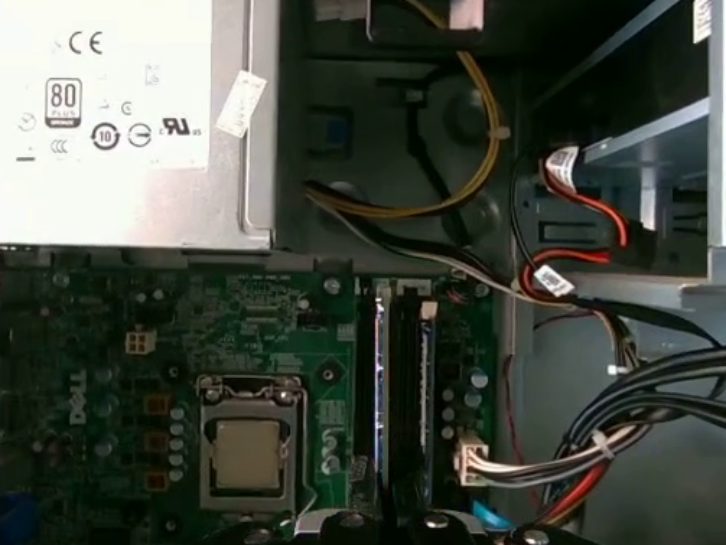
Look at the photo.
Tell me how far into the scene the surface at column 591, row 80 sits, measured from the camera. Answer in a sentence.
The z-distance from the camera to the surface at column 591, row 80 is 0.218m.
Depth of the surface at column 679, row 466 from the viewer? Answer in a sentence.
Relative to the camera, the surface at column 679, row 466 sits at a depth of 0.312m.
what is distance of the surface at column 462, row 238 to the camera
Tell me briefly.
The depth of the surface at column 462, row 238 is 0.287m.
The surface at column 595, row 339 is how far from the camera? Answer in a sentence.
The camera sees the surface at column 595, row 339 at a depth of 0.302m.
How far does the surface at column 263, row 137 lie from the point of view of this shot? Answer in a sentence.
Along the camera's viewing axis, the surface at column 263, row 137 is 0.136m out.
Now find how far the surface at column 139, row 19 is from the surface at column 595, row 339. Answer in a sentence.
The straight-line distance between the surface at column 595, row 339 and the surface at column 139, row 19 is 0.260m.
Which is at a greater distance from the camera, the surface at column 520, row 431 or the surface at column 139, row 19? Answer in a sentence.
Depth comparison of the surface at column 520, row 431 and the surface at column 139, row 19: the farther is the surface at column 520, row 431.
